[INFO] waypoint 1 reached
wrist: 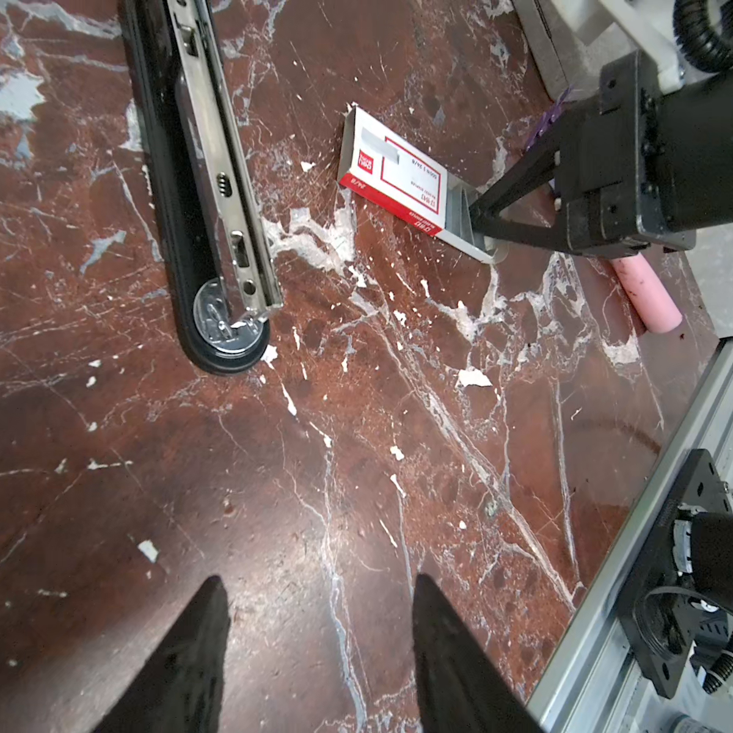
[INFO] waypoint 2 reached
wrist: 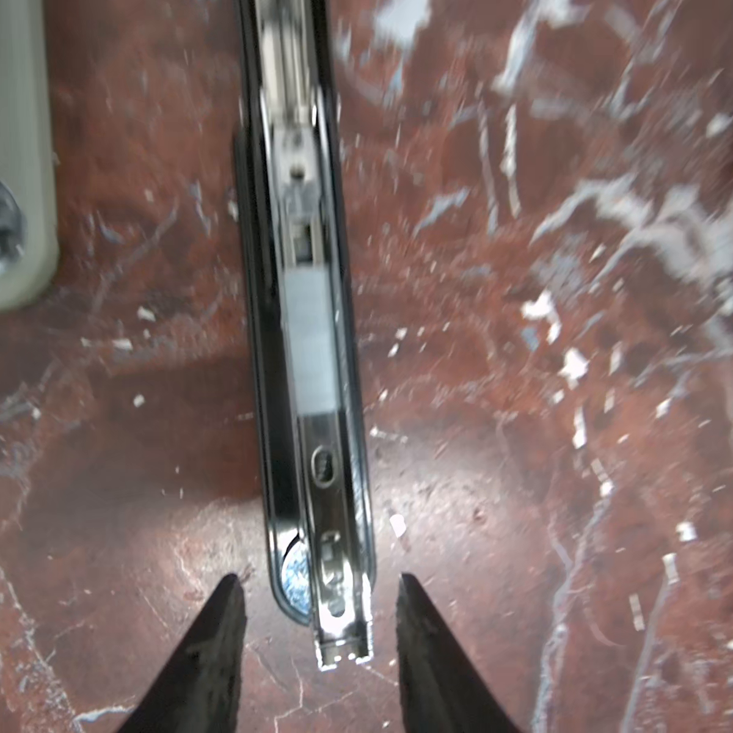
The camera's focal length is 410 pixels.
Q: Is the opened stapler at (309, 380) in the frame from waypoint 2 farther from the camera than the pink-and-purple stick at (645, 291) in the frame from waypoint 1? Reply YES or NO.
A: NO
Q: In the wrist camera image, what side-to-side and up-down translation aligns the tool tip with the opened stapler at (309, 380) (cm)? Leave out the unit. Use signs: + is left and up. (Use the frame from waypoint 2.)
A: (+0.1, +3.6)
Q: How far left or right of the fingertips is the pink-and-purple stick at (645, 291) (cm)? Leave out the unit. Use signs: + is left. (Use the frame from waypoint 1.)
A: -28.3
